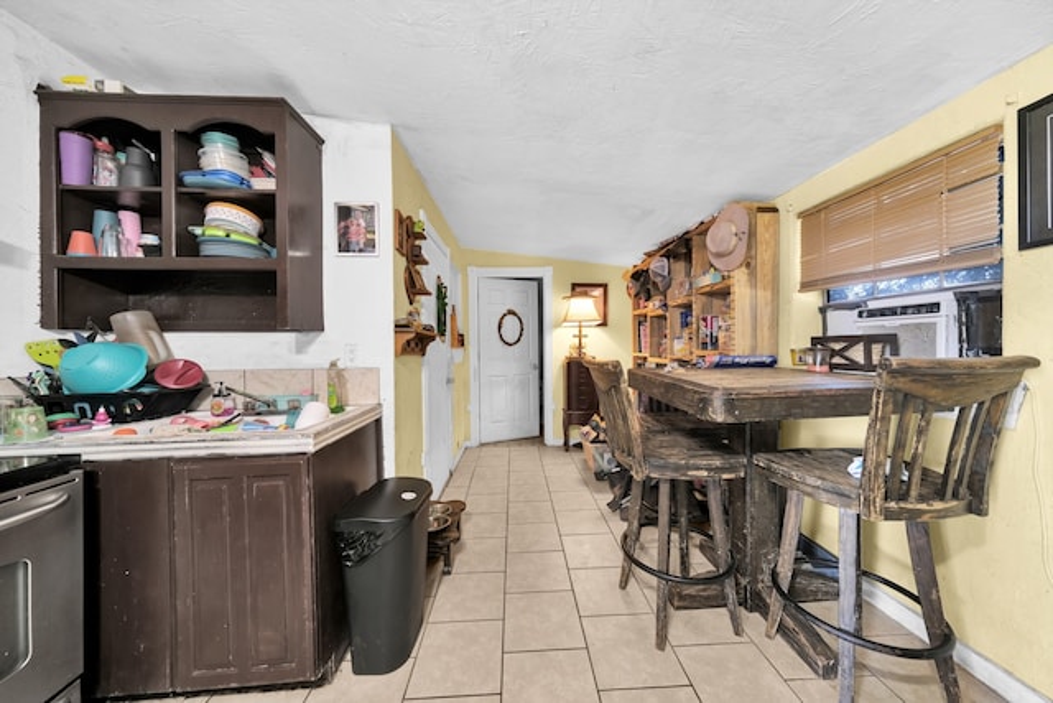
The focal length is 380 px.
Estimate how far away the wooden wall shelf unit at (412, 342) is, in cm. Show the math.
Edges: (394, 339), (436, 339)
Physical size ≈ 22.1 cm
Size in pixels = 436 − 394 = 42 px
Distance from the camera = focal length × physical size / size in pixels = 380 × 22.1 / 42 = 200.0 cm
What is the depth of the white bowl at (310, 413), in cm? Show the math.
Edges: (293, 427), (330, 409)
Physical size ≈ 14.7 cm
Size in pixels = √((330 − 293)² + (427 − 409)²) = 41 px
Distance from the camera = focal length × physical size / size in pixels = 380 × 14.7 / 41 = 136.2 cm
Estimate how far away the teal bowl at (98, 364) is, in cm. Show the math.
Edges: (58, 367), (147, 367)
Physical size ≈ 33.1 cm
Size in pixels = 147 − 58 = 89 px
Distance from the camera = focal length × physical size / size in pixels = 380 × 33.1 / 89 = 141.3 cm
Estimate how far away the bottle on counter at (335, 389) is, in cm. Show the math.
Edges: (333, 360), (336, 413)
Physical size ≈ 23.6 cm
Size in pixels = √((336 − 333)² + (413 − 360)²) = 53 px
Distance from the camera = focal length × physical size / size in pixels = 380 × 23.6 / 53 = 169.2 cm
